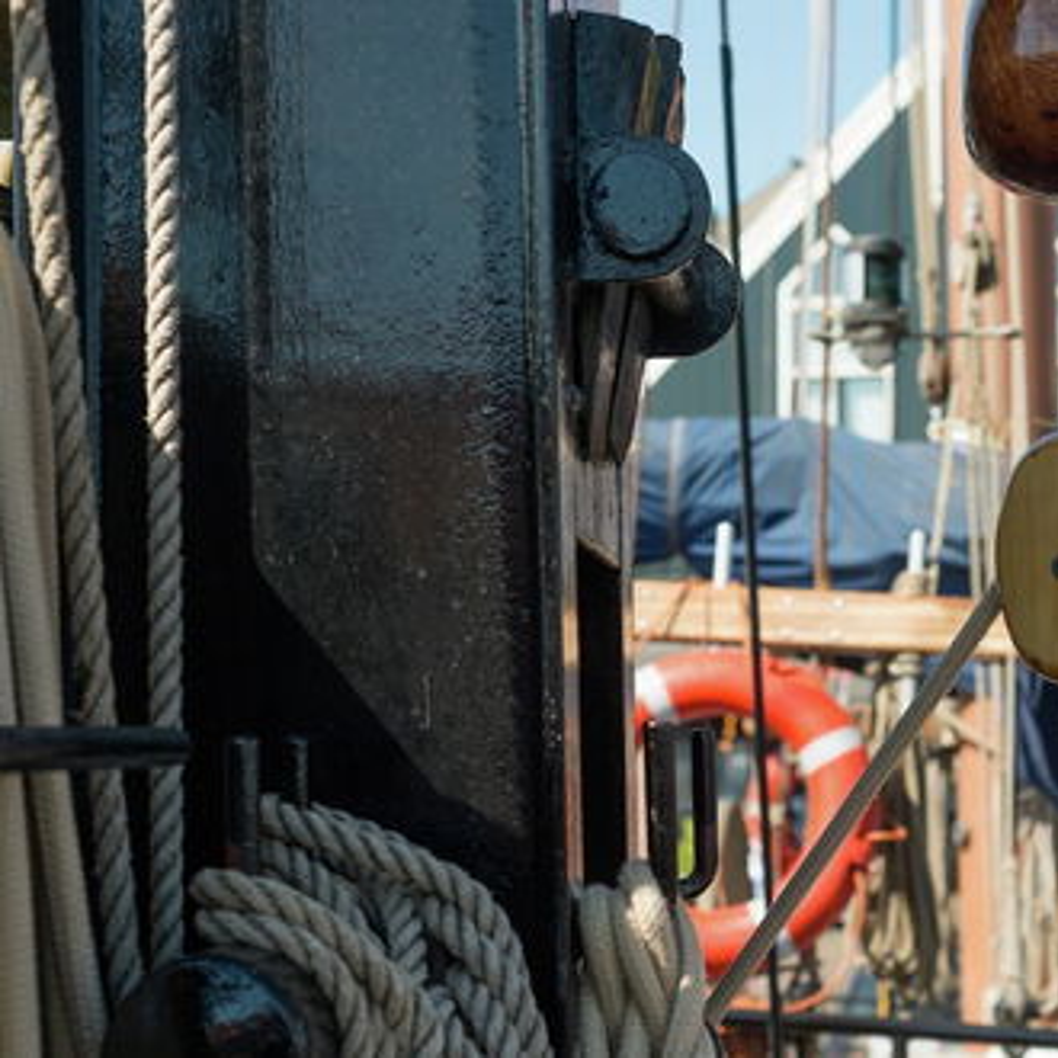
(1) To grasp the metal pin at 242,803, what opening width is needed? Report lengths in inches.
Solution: roughly 0.9 inches
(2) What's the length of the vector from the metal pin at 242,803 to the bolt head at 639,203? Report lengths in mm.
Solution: roughly 580 millimeters
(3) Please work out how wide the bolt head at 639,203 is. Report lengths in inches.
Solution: roughly 3.4 inches
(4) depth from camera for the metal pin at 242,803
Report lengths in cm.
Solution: roughly 284.0 centimeters
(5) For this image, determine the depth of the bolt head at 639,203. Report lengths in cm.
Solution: roughly 295.2 centimeters
